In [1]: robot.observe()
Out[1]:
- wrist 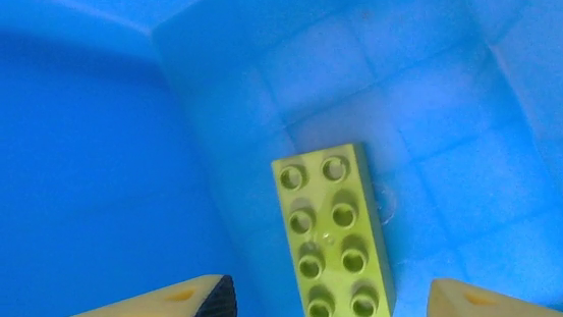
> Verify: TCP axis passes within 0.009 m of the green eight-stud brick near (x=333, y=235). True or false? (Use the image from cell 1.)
false
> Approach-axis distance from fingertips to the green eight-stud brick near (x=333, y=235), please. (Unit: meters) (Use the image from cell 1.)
0.047 m
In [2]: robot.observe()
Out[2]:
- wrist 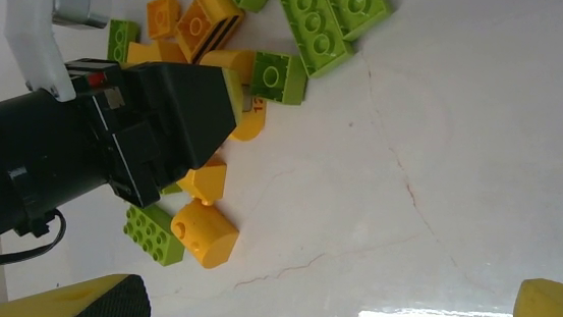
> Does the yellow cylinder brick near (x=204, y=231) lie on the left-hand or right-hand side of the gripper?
left
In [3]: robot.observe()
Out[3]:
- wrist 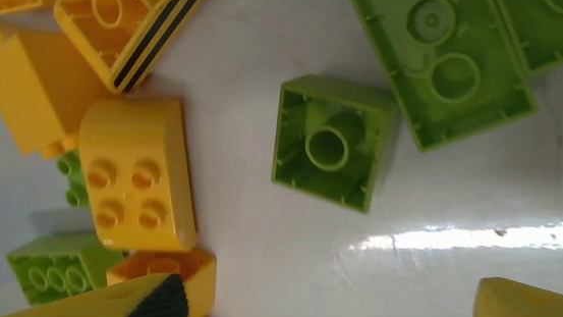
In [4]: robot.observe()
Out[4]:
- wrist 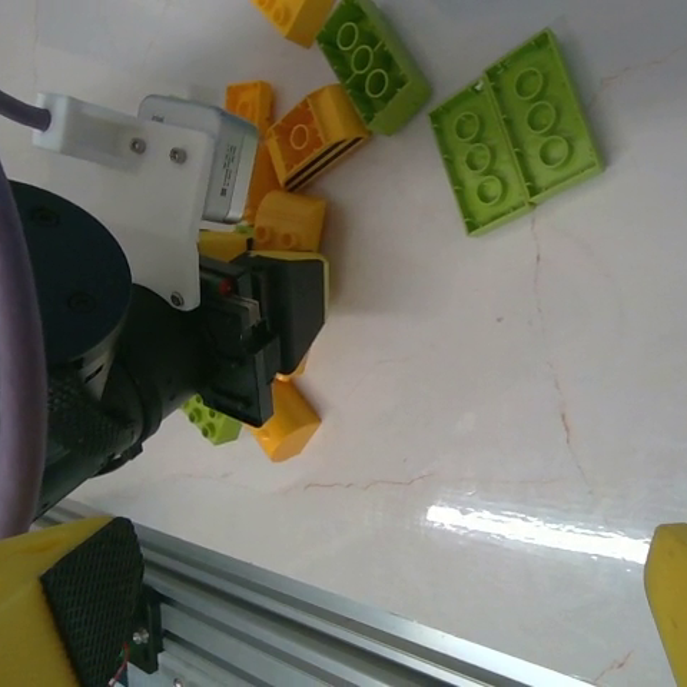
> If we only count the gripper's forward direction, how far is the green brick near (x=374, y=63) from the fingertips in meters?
0.234 m
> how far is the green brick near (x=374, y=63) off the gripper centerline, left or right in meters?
0.008 m left
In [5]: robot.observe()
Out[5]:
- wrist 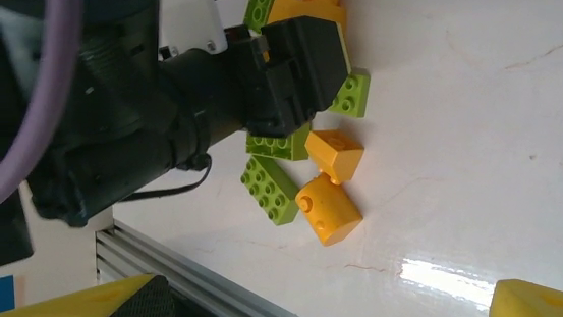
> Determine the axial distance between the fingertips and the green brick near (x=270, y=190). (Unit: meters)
0.231 m
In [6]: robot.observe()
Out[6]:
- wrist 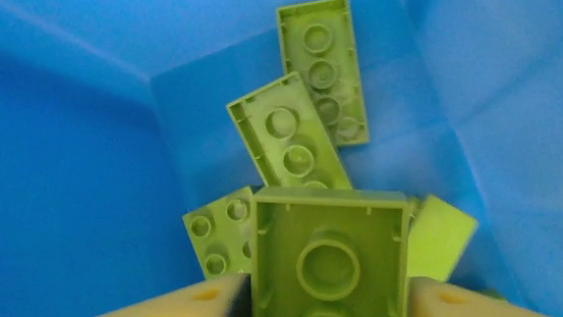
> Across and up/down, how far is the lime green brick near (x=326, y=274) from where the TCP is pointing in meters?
0.001 m left and 0.011 m up
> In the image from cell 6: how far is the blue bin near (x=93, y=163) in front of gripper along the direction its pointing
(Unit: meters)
0.047 m
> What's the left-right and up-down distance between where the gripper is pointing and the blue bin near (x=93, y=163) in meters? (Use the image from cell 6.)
0.079 m left and 0.009 m up
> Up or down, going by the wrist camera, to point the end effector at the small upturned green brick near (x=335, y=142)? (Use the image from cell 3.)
up
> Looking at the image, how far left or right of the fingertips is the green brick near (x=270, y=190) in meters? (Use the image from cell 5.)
0.051 m left
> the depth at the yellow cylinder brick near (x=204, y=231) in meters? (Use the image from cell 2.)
0.302 m
